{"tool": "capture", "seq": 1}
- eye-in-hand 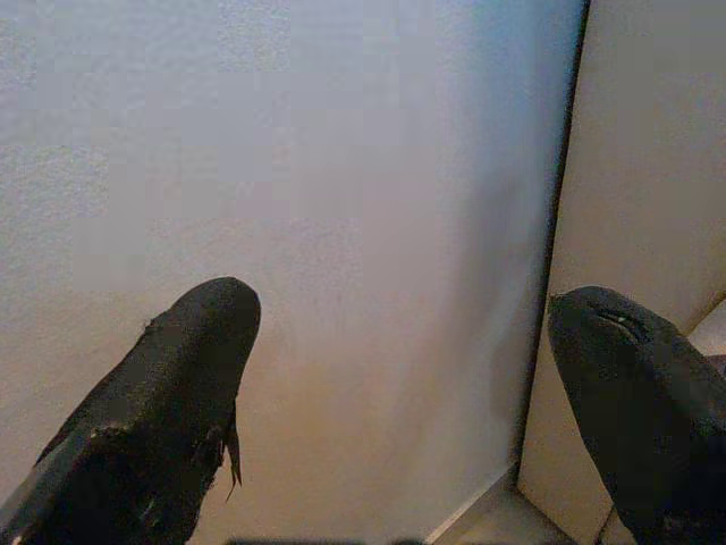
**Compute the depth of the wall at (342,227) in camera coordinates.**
roughly 28.4 centimetres

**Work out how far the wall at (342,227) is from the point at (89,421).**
roughly 23.1 centimetres

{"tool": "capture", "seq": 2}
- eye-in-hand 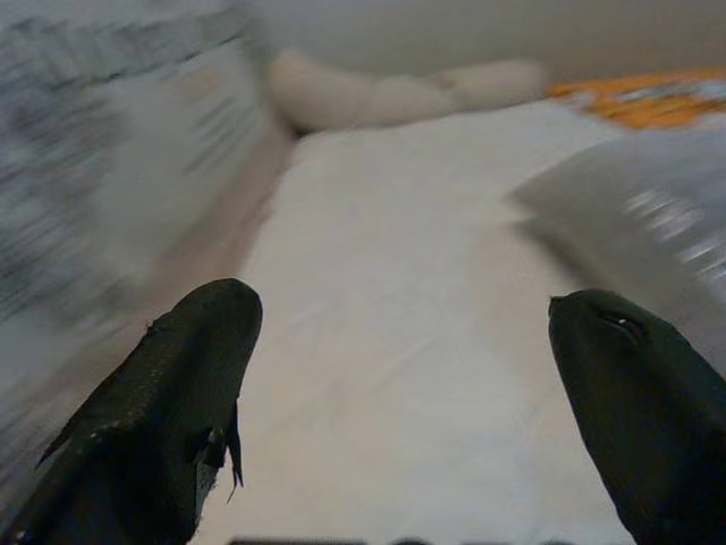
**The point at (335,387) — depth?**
roughly 40.4 centimetres

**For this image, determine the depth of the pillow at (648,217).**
roughly 36.5 centimetres

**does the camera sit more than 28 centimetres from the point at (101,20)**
yes

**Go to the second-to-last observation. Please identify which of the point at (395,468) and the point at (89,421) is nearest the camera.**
the point at (89,421)

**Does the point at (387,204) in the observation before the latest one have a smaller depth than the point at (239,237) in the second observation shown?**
yes

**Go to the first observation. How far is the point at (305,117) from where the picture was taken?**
roughly 23.2 centimetres

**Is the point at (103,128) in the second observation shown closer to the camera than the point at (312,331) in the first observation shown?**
no

